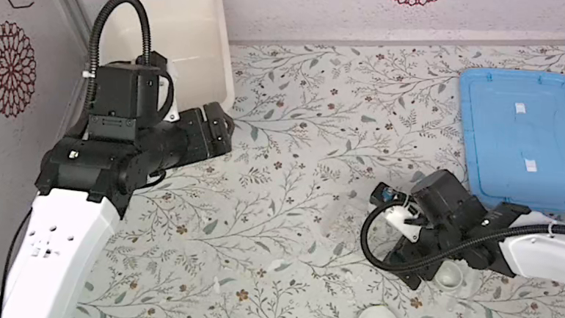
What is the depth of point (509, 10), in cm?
122.7
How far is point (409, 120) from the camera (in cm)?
111.1
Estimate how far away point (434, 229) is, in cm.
77.2
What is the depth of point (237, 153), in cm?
105.8
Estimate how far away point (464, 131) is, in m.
1.089
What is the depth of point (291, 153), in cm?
105.5
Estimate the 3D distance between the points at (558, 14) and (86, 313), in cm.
111.4
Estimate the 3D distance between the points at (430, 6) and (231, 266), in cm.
69.7
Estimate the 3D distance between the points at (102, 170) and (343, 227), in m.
0.537
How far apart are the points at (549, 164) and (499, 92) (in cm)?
19.6
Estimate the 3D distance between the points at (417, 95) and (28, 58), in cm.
77.1
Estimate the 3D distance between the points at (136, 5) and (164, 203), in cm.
47.2
